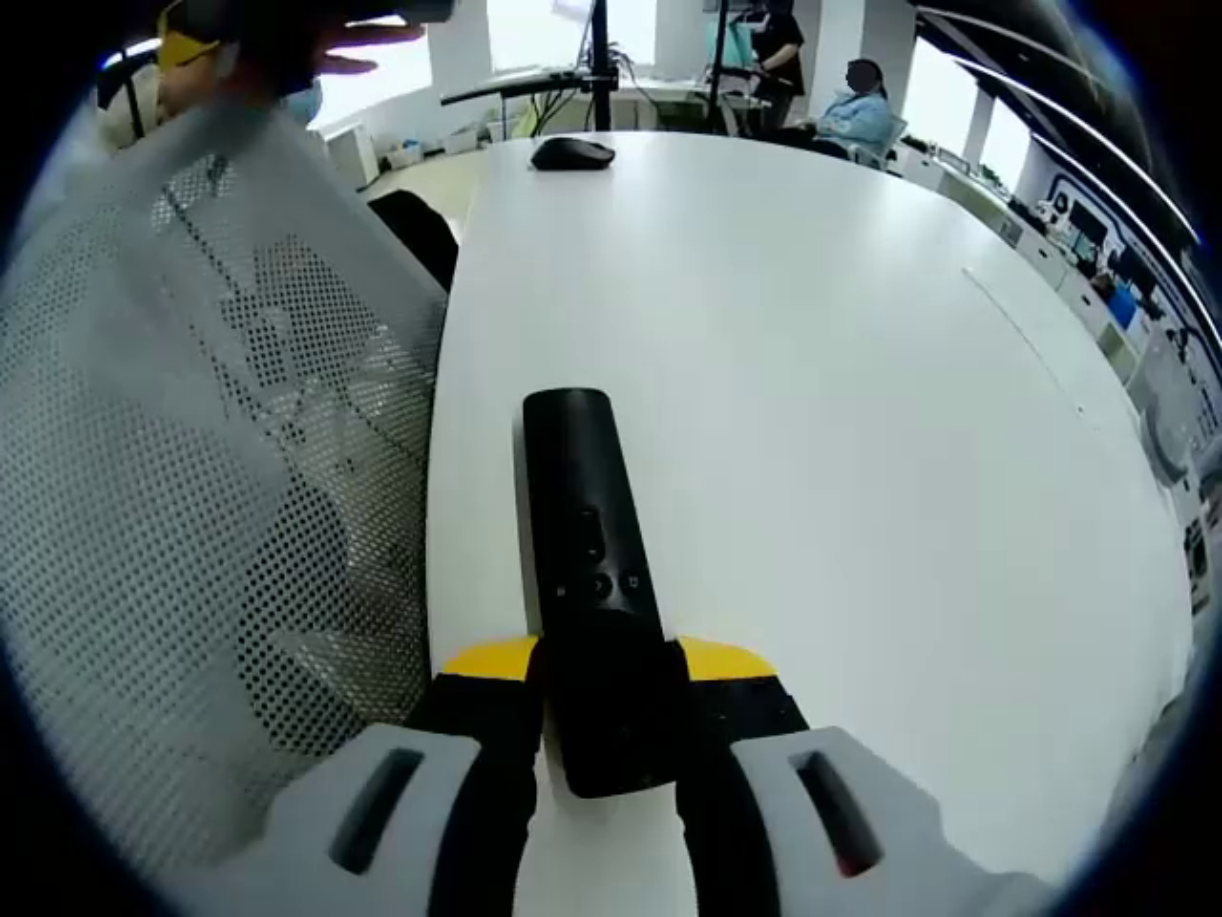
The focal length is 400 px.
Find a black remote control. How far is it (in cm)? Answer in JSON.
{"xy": [613, 677], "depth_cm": 10.6}
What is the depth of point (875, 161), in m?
1.289
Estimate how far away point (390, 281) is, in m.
0.202
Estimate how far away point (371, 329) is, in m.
0.189
